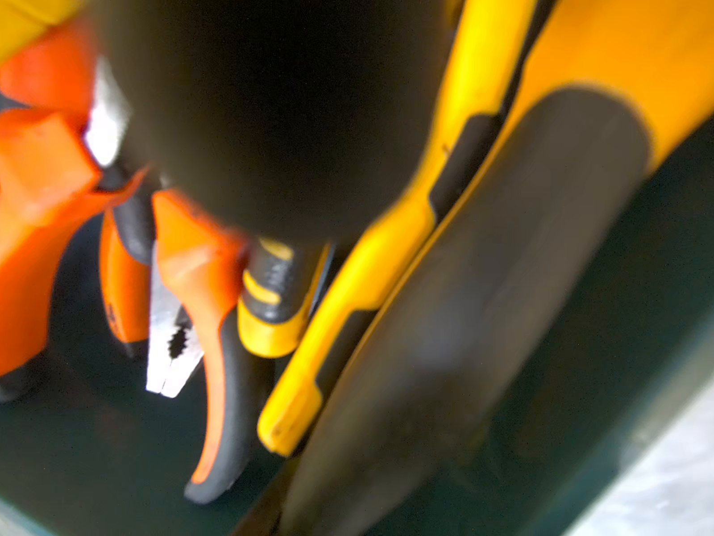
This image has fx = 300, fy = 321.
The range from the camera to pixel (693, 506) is 98 mm.
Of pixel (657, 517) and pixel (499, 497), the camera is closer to pixel (499, 497).
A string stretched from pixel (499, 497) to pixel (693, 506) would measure 107 mm.
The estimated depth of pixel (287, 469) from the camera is 76 mm.
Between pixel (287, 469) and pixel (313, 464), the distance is 25 mm.
